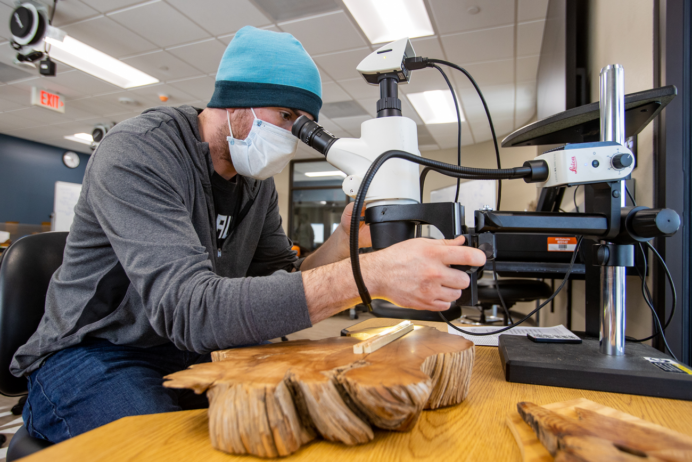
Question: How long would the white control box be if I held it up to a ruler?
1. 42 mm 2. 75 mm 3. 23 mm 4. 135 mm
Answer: 4

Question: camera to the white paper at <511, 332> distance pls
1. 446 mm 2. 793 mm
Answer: 2

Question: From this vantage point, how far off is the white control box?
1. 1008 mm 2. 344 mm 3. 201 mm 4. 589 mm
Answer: 4

